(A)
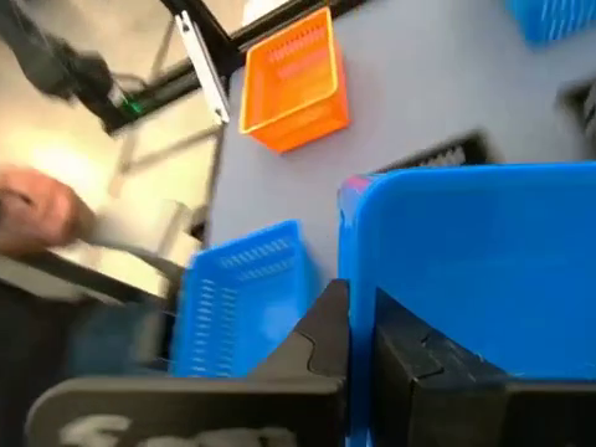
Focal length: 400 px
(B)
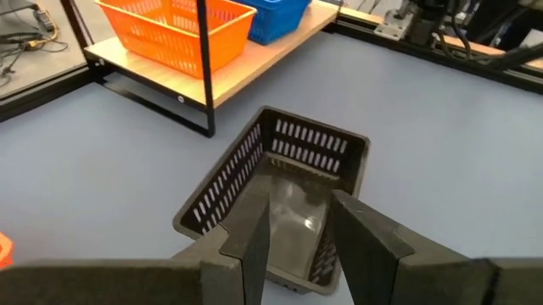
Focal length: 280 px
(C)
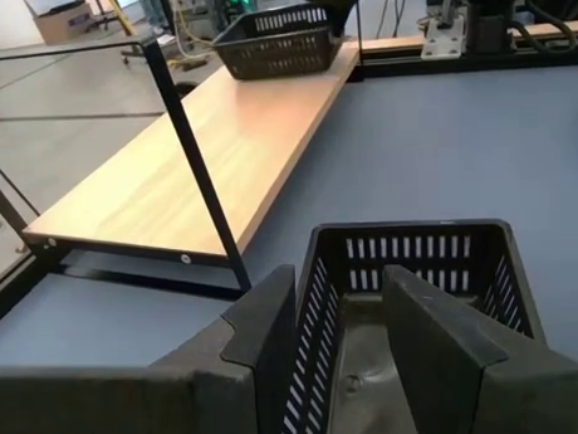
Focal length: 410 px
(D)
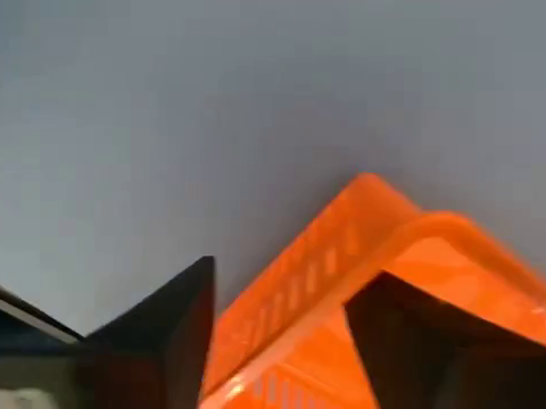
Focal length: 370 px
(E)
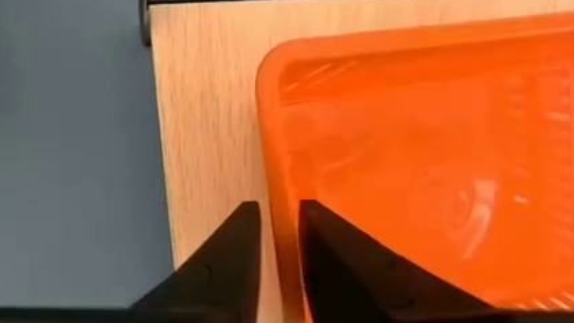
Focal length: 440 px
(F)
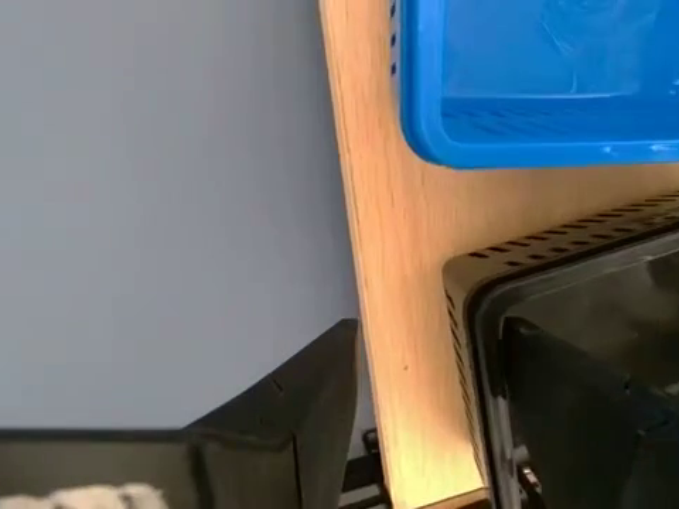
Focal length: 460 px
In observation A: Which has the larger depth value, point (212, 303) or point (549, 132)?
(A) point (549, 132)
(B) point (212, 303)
B
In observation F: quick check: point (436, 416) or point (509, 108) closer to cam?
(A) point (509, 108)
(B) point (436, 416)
A
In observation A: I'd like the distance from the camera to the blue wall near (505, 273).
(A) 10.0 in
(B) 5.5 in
B
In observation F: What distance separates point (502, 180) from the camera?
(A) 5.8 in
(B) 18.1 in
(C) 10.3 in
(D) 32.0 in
A
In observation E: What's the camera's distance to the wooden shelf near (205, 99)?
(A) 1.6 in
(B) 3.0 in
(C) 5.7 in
C
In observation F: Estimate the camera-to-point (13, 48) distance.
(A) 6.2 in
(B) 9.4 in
A
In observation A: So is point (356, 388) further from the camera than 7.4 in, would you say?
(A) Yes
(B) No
B
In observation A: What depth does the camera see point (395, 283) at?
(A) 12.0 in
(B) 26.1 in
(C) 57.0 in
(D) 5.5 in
D
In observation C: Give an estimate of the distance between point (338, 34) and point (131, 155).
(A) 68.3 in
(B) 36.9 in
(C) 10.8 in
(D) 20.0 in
C
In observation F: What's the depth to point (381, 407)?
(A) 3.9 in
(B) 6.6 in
B
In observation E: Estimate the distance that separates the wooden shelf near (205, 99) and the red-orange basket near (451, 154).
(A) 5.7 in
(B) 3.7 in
B
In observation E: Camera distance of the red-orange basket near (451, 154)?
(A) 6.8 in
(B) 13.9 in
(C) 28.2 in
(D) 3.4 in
A
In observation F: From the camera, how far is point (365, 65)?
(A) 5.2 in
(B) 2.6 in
A
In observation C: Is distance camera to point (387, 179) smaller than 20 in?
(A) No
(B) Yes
B
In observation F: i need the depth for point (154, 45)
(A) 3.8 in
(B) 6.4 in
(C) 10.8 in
B
